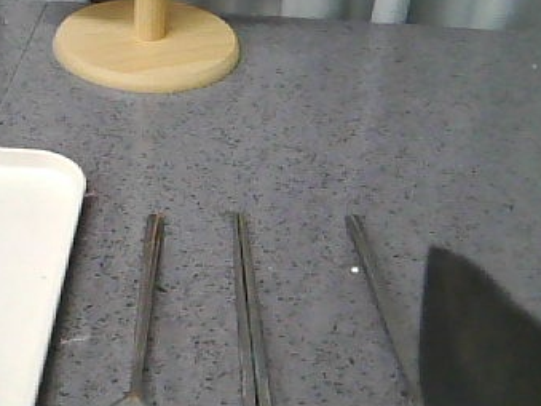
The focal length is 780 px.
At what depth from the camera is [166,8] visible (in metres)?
0.61

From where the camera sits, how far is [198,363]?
1.225 feet

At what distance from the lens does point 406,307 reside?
0.42 metres

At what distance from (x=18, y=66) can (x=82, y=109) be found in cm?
7.8

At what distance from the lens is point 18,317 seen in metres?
0.38

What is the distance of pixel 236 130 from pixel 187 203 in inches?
3.59

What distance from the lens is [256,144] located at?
52.6 cm

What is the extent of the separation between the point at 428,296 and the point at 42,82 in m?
0.48

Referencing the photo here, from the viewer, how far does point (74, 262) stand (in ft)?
1.36

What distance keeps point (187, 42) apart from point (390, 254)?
0.26m

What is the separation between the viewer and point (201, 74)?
58.0 centimetres

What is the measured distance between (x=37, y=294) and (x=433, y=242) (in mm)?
223

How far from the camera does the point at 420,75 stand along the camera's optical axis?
63.5cm

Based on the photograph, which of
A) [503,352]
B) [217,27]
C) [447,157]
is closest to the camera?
[503,352]

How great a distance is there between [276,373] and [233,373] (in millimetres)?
20

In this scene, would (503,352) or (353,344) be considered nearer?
(503,352)

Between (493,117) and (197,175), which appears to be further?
(493,117)

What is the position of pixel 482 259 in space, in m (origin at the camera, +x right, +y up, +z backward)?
(0.117, -0.030, -0.460)

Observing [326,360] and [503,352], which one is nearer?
[503,352]

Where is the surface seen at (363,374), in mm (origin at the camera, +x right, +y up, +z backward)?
(42, -79, -382)

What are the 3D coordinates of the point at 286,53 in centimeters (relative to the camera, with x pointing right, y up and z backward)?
(1.4, 12.2, -64.0)

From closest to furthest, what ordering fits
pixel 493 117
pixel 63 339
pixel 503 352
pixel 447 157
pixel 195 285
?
pixel 503 352 → pixel 63 339 → pixel 195 285 → pixel 447 157 → pixel 493 117

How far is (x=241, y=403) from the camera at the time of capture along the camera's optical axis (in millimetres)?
359
